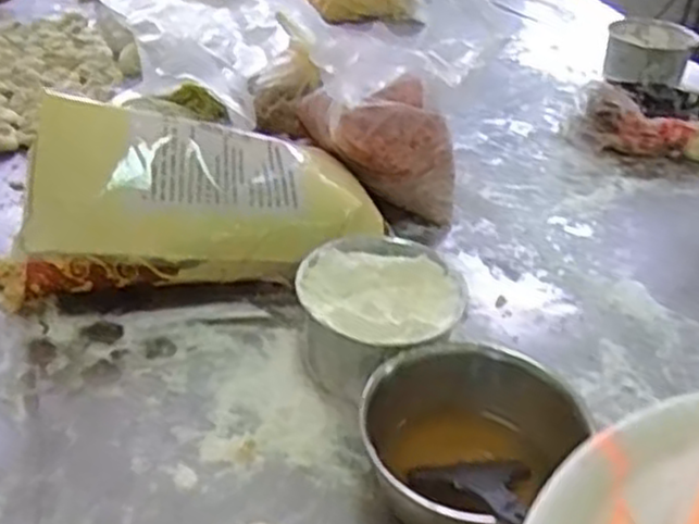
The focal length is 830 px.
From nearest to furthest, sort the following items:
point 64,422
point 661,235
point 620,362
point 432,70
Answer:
point 64,422 < point 620,362 < point 432,70 < point 661,235

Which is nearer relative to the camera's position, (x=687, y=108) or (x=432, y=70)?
(x=432, y=70)

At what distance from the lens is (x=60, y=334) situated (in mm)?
810

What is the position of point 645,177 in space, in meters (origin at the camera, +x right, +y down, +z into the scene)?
(0.407, -0.116, 1.132)

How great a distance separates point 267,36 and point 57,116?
0.515 meters

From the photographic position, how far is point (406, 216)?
1006 millimetres

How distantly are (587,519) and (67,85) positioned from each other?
983 millimetres

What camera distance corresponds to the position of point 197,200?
0.813 meters

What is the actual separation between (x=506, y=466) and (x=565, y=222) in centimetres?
43.9

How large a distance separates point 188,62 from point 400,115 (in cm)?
32.3

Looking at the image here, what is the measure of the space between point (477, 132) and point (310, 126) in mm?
281

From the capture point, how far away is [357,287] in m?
0.761

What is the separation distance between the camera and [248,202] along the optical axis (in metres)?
0.829

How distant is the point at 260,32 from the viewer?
126.1 centimetres

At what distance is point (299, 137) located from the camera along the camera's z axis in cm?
109.4

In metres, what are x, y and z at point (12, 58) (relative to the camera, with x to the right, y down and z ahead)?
(-0.498, -0.301, 1.226)

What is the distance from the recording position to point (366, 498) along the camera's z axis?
2.226ft

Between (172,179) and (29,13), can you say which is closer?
(172,179)

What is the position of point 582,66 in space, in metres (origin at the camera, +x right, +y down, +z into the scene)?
(0.393, -0.329, 1.387)

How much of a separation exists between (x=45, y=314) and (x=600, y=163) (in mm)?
753

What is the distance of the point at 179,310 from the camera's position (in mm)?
848

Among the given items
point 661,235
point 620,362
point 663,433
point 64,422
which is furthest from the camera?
point 661,235
